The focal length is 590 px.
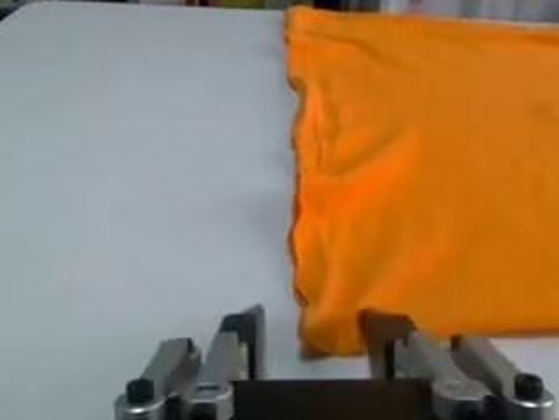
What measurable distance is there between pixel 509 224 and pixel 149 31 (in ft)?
1.253

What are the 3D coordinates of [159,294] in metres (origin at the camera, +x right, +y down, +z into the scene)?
(-0.050, 0.035, 0.248)

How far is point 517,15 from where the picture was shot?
6.234ft

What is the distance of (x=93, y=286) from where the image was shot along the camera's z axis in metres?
0.250

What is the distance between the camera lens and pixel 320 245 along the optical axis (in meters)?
0.271

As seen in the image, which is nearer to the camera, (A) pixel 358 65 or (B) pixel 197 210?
(B) pixel 197 210

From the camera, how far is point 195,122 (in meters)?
0.384

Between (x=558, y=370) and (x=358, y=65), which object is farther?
(x=358, y=65)

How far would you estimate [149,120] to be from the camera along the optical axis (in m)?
0.384

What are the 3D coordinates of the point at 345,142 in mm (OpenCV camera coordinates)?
(41, -43, 366)

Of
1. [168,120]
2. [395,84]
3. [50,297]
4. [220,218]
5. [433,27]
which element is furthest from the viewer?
[433,27]

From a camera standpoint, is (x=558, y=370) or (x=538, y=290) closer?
(x=558, y=370)

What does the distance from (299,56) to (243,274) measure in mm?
272

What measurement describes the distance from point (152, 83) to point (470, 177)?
24.1 centimetres

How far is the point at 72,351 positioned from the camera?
0.220m

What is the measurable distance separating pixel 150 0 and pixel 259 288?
5.376ft

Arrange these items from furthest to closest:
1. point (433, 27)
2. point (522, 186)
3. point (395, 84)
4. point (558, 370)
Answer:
point (433, 27), point (395, 84), point (522, 186), point (558, 370)

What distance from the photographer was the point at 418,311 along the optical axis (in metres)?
0.243

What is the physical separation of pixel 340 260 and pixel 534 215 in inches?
4.49

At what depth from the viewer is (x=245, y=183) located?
32.3cm

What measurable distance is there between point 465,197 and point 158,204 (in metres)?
0.164

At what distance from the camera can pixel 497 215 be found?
303 mm

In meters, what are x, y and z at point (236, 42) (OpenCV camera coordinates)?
(-0.039, -0.151, 0.524)
